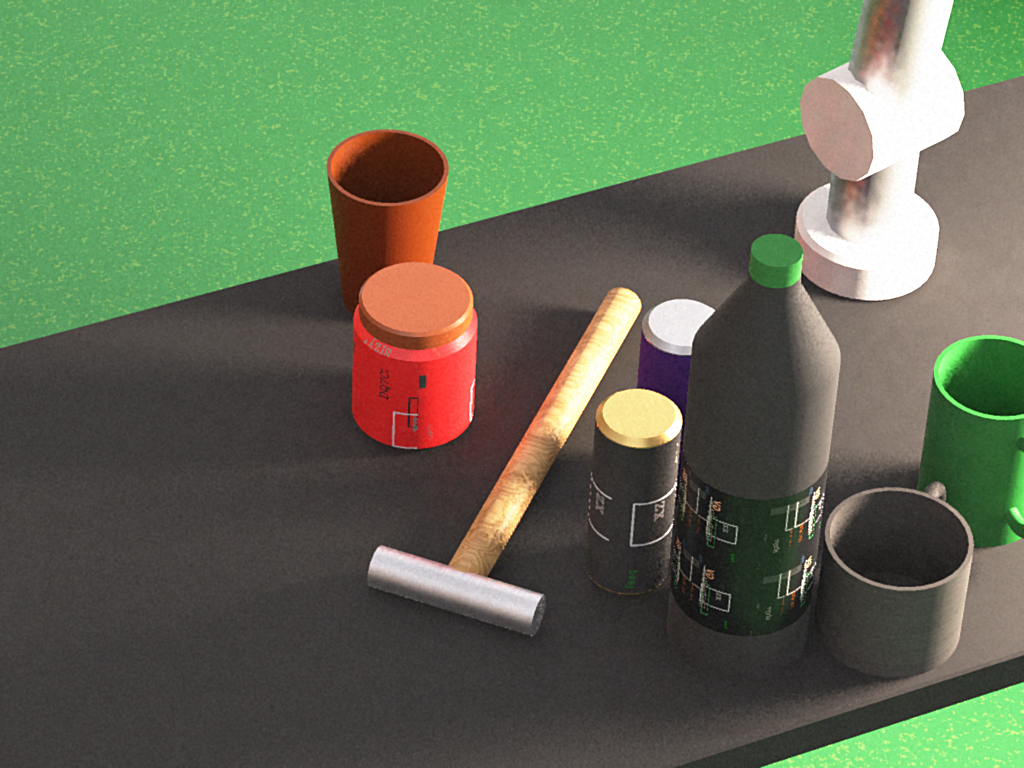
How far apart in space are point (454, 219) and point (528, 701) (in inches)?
57.49

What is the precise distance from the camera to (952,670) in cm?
255.7

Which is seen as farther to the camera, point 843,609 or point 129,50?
point 129,50

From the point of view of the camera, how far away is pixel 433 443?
2681 mm

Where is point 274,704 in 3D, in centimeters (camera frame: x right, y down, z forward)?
(-14.5, 19.6, 251.3)

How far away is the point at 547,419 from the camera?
8.787ft

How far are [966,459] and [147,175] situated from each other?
5.040 feet

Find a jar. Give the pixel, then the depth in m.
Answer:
[414, 356], 2.630 m

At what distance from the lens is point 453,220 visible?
3.94m

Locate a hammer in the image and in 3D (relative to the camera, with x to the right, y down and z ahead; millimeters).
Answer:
[512,494], at (0, 71, 2625)

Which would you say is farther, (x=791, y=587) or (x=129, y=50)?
(x=129, y=50)

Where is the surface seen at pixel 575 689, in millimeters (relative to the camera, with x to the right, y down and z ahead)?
(39, 188, 2533)

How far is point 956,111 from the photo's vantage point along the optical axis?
275.7cm

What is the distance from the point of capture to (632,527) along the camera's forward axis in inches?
100.46

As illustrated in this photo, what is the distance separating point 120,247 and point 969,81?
883 millimetres

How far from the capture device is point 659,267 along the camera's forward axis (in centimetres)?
283.7

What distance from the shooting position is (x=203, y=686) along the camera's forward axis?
2.52 metres

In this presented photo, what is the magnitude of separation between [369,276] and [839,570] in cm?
41.9

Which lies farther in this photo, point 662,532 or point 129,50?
point 129,50
